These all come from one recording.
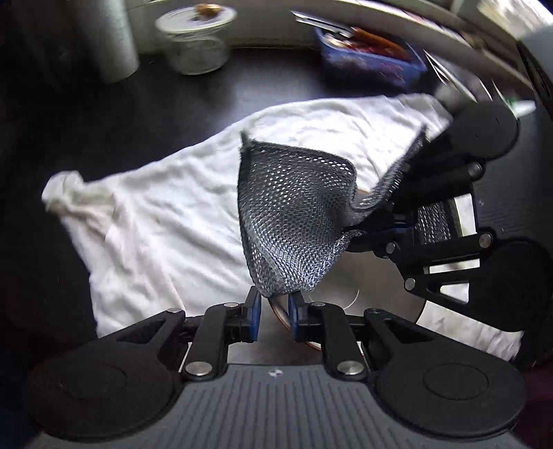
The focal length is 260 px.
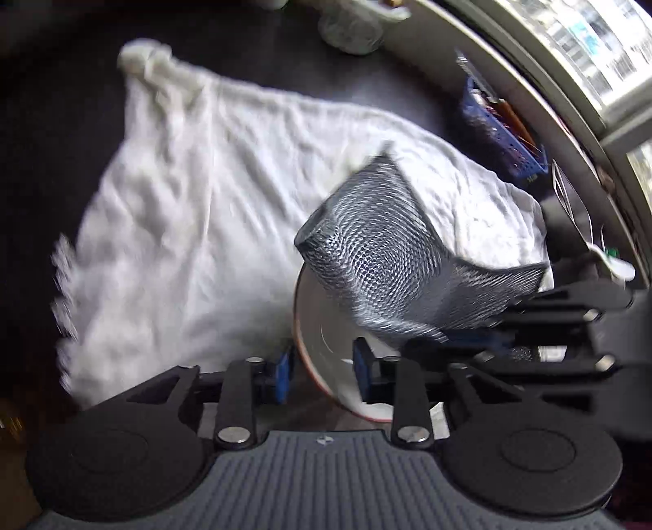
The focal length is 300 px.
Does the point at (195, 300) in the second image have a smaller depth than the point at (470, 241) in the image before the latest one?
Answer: no
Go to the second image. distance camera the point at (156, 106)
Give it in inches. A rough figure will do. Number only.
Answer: 7
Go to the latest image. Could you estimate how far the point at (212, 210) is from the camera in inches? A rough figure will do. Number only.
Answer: 7
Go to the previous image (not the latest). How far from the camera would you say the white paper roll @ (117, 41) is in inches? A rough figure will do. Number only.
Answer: 9
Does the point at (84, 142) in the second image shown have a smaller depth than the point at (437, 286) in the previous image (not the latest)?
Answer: no
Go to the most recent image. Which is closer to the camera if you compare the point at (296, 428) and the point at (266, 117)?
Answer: point at (296, 428)
